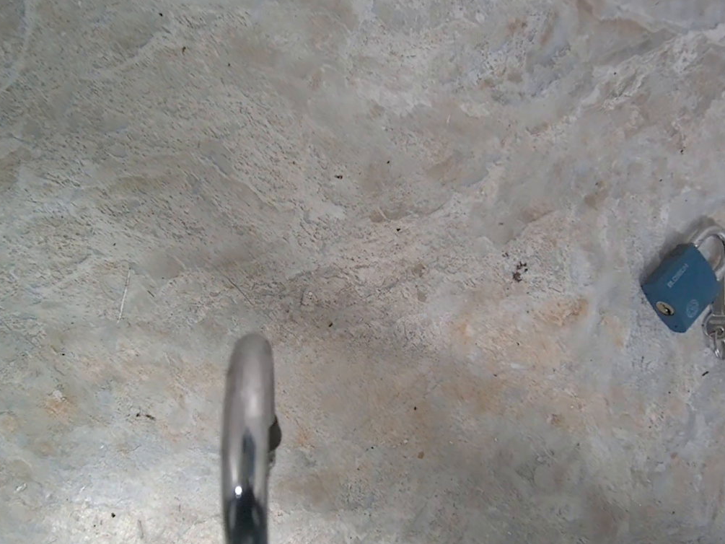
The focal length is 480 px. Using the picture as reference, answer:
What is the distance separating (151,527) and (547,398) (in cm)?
22.7

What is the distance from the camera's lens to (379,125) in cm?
26.1

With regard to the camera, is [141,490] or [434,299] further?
[434,299]

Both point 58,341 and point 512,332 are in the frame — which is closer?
point 58,341

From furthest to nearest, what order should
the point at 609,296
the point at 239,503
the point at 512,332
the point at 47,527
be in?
1. the point at 609,296
2. the point at 512,332
3. the point at 47,527
4. the point at 239,503

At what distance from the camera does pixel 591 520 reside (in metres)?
0.29

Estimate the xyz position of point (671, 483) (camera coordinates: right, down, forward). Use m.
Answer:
(0.197, 0.128, 0.315)

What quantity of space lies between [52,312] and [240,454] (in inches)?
6.87

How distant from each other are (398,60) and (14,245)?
0.662ft

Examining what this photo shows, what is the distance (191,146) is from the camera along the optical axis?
0.23 m

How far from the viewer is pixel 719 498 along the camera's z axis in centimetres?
32.8

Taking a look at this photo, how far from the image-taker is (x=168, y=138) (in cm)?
22.7

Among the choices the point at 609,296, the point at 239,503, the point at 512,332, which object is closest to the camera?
the point at 239,503

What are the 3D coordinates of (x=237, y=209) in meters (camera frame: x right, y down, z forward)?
(-0.062, -0.027, 0.236)

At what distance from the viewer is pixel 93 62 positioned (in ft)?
0.72

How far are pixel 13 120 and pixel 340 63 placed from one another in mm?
152

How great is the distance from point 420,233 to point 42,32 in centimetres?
19.5

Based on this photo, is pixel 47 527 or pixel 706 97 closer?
pixel 47 527

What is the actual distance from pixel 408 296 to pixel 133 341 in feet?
0.46

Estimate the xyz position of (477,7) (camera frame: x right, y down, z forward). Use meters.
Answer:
(0.059, -0.129, 0.281)

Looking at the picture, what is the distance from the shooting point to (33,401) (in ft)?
0.66

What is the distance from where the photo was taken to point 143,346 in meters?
0.22

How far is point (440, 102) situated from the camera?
0.27 meters
